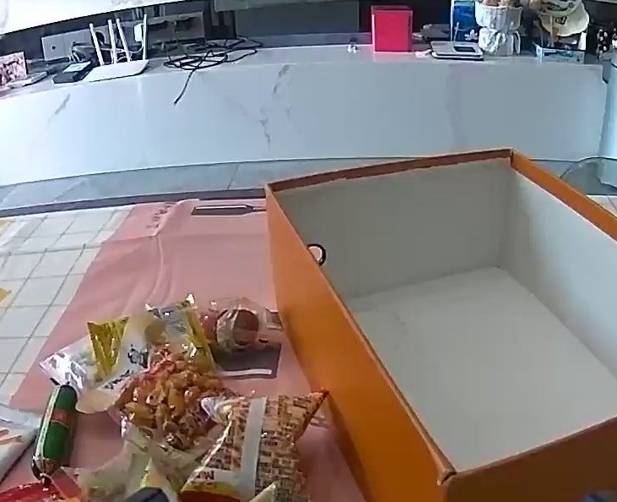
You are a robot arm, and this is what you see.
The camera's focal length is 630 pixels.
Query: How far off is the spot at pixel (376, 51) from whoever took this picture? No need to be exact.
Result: 189 cm from the camera.
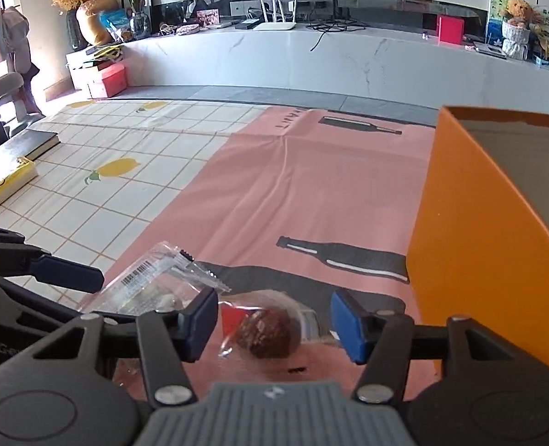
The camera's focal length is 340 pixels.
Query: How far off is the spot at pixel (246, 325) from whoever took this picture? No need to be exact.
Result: 14 cm from the camera.
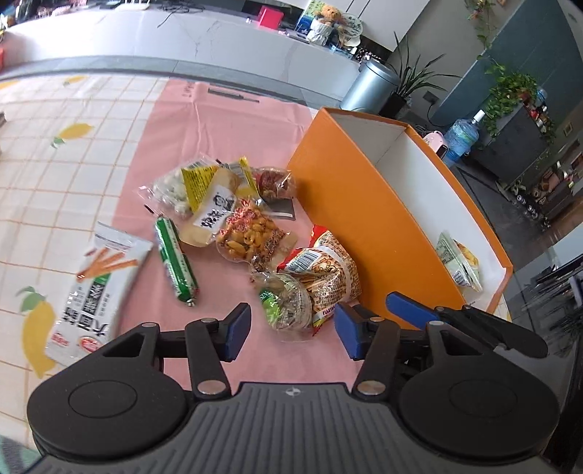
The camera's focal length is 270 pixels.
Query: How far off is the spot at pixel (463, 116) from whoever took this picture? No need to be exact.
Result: 213 cm from the camera.
